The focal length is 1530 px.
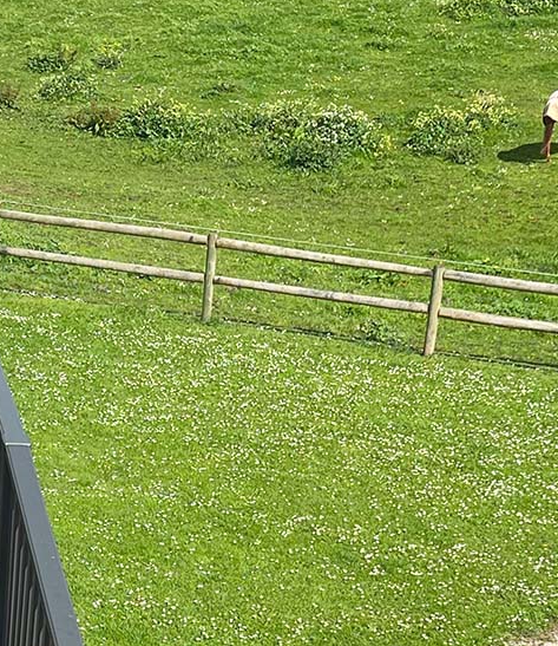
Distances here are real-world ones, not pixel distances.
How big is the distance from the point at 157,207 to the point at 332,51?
9711mm

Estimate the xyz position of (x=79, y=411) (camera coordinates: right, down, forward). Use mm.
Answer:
(-1982, 884, 15322)

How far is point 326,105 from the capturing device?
30.5 meters

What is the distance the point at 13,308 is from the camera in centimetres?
1878

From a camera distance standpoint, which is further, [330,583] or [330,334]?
[330,334]

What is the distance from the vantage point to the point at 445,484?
14.3m

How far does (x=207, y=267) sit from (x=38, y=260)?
2.52 metres

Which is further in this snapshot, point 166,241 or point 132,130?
point 132,130

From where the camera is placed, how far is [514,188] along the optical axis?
26.9 meters

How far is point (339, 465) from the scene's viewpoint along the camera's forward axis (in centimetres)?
1457

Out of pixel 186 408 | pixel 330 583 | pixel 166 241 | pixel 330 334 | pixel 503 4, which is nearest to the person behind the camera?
pixel 330 583

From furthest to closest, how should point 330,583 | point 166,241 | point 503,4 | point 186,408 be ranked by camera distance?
point 503,4 > point 166,241 > point 186,408 > point 330,583

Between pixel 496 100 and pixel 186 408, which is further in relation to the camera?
pixel 496 100

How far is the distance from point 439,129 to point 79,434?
1601 cm

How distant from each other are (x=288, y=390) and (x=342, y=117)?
1350 centimetres

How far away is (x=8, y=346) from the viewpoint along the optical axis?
56.6 ft

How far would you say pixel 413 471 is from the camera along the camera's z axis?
1462 centimetres

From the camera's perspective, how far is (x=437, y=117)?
29.5 meters

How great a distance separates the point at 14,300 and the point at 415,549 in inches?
319

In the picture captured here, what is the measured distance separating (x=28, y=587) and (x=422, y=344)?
537 inches

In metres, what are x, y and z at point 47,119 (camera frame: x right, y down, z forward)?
(-4.55, -3.97, 30.86)

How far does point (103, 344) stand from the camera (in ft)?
58.3

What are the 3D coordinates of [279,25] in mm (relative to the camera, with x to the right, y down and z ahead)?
(12, -6633, 35090)
